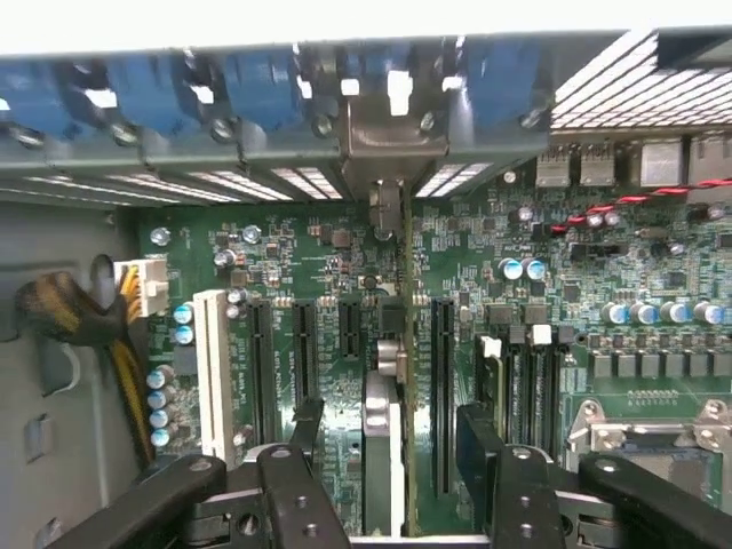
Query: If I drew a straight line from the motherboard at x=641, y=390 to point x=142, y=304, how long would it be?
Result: The vector from the motherboard at x=641, y=390 to point x=142, y=304 has a length of 22.0 cm.
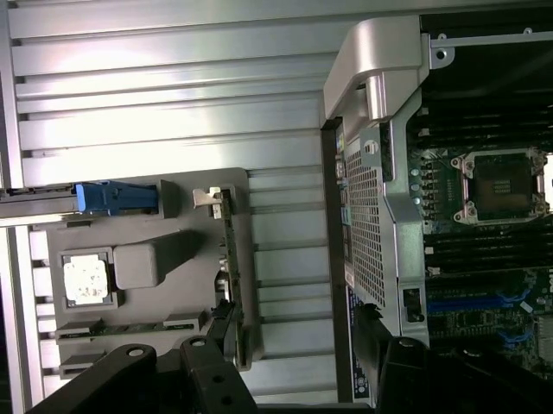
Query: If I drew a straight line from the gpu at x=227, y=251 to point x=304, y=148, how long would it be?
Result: The vector from the gpu at x=227, y=251 to point x=304, y=148 has a length of 14.6 cm.
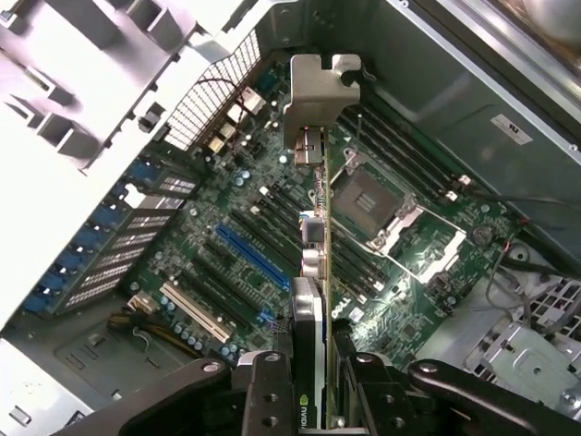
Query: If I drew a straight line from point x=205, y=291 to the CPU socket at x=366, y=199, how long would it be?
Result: The vector from point x=205, y=291 to the CPU socket at x=366, y=199 has a length of 18.9 cm.
